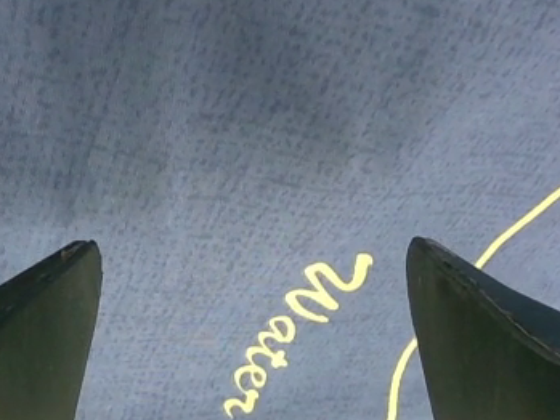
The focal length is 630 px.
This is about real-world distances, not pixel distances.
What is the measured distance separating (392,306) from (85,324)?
12.3 centimetres

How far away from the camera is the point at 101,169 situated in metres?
0.149

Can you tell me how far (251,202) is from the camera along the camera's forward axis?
0.171 m

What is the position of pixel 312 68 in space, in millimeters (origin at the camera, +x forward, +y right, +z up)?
(146, 7, 33)

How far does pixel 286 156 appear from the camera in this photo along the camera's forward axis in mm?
163

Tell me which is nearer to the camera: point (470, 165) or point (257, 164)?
point (257, 164)

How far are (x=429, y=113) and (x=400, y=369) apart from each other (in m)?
0.131

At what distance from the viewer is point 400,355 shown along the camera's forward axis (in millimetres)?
254

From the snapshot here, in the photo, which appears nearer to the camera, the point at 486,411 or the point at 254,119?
the point at 486,411

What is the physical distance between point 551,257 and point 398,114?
107 millimetres

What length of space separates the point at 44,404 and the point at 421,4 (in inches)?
4.52

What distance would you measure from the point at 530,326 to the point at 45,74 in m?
0.103

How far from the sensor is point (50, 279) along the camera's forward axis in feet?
0.376

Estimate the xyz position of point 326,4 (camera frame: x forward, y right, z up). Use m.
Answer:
(0.136, 0.010, 0.045)

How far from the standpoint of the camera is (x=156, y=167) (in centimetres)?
15.3

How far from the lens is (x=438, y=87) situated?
0.161 metres

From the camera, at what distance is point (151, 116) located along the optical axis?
0.143m

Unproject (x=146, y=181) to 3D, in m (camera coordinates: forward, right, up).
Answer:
(0.155, -0.033, 0.007)

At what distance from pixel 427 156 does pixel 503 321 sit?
0.089 meters

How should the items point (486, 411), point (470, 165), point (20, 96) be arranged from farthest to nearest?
1. point (470, 165)
2. point (20, 96)
3. point (486, 411)

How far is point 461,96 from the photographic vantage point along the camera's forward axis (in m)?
0.166

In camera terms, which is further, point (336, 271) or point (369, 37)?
point (336, 271)

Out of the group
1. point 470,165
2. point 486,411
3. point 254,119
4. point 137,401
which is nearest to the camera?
point 486,411
